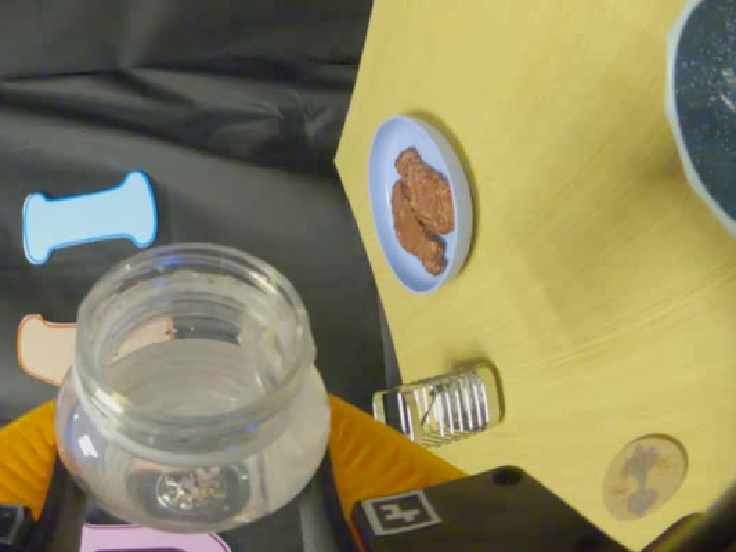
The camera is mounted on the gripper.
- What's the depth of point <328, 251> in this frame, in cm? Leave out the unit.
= 80.4
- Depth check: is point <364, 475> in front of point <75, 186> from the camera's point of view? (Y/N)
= Y
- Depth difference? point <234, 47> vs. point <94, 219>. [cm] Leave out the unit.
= 14.8
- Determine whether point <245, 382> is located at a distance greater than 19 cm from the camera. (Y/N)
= N
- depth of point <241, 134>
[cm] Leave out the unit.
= 87.8
